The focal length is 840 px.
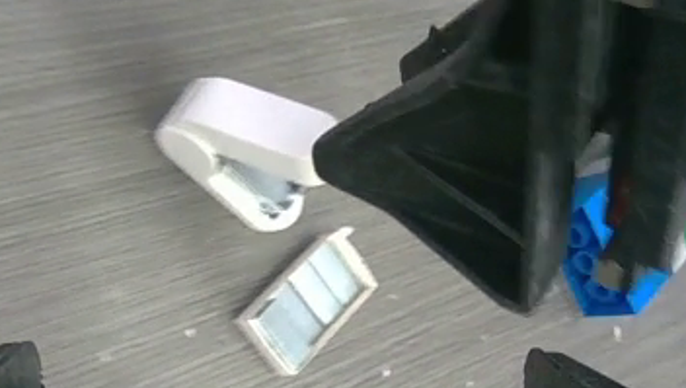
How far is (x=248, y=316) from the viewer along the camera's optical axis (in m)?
0.319

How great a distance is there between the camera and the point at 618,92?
0.559 feet

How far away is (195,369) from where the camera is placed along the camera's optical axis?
1.033 ft

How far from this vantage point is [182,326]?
1.031 feet

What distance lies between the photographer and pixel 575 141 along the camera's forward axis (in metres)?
0.168

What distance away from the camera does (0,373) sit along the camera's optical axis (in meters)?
0.125

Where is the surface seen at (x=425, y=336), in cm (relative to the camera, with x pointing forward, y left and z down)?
(38.3, -3.7, 6.5)

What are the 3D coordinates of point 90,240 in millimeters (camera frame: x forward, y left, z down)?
(299, 91, 17)

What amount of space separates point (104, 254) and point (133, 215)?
1.9 cm

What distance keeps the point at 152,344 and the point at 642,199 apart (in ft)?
0.632

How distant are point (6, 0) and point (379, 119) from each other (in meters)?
0.159

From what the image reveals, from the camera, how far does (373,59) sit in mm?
390

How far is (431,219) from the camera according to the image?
0.224 meters

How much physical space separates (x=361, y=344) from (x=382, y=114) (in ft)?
0.557

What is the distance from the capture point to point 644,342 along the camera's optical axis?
47.4 cm

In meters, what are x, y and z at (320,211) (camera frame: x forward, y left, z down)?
(0.360, 0.010, 0.008)

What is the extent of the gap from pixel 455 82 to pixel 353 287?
17.9cm
